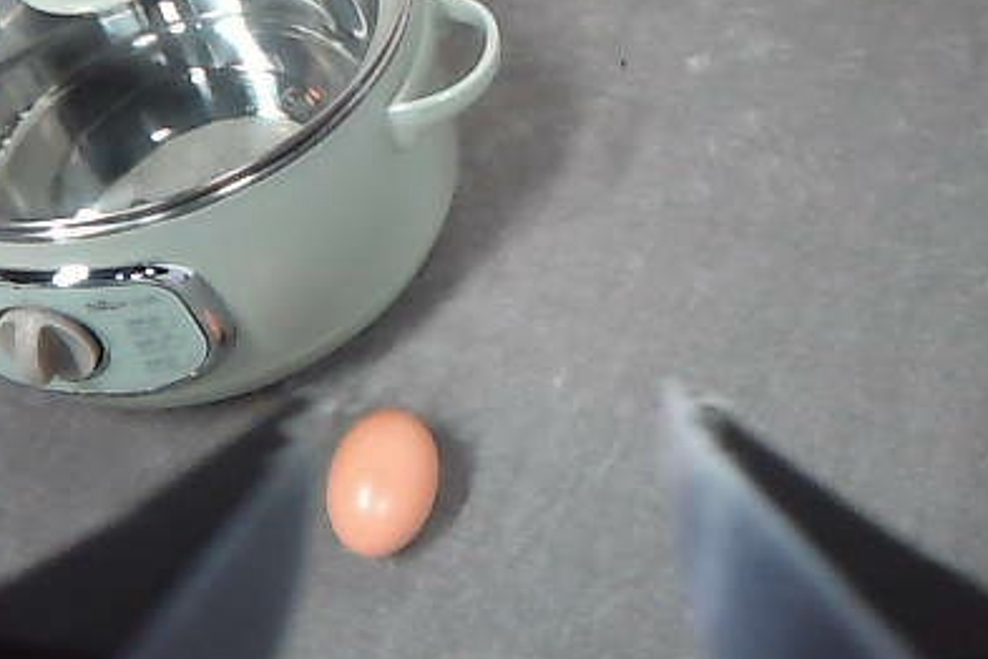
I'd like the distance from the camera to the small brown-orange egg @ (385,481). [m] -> 0.43
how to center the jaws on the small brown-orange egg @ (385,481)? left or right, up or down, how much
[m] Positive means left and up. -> [0.05, -0.18]
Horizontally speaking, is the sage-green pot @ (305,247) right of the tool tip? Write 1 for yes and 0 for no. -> 0
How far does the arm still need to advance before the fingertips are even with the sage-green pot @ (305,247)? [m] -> 0.28
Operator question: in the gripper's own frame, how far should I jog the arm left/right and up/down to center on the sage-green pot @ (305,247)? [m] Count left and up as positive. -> [0.08, -0.10]
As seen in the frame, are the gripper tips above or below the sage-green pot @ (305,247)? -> below
